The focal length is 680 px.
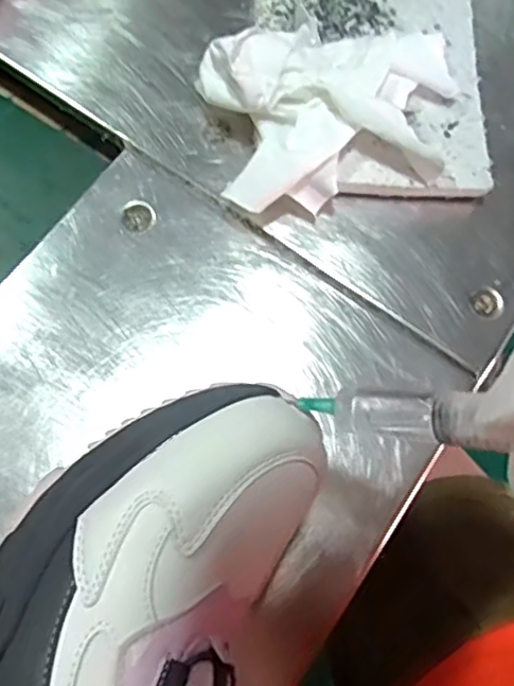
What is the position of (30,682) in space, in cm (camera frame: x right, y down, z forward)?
(-6.8, 10.1, 20.8)

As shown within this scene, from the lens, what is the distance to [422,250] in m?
0.377

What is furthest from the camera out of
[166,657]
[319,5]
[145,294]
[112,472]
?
[319,5]

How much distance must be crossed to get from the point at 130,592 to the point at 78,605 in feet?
0.054

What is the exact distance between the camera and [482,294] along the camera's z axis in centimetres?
37.3

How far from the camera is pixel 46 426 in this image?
0.337 meters

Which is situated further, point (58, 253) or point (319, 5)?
point (319, 5)

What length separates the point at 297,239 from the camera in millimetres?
374

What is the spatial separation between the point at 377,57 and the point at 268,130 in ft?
0.248

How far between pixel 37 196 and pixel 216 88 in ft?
0.440

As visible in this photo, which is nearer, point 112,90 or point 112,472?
point 112,472

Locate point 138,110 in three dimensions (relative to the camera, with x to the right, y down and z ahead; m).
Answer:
(-0.071, -0.140, 0.394)

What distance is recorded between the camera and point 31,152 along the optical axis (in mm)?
420

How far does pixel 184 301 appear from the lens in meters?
0.360

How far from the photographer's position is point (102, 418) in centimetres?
33.9

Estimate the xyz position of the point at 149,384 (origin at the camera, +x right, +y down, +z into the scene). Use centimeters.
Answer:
(-5.5, 2.1, 34.6)

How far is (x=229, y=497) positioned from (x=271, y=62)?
0.241 meters

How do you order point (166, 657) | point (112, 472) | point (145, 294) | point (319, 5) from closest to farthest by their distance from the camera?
1. point (166, 657)
2. point (112, 472)
3. point (145, 294)
4. point (319, 5)

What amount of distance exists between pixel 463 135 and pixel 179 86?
17.0 cm

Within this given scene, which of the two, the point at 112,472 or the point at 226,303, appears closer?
the point at 112,472

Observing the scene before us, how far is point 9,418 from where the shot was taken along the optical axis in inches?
13.25

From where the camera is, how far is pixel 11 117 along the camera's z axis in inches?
16.79

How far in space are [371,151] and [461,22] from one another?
0.363 ft
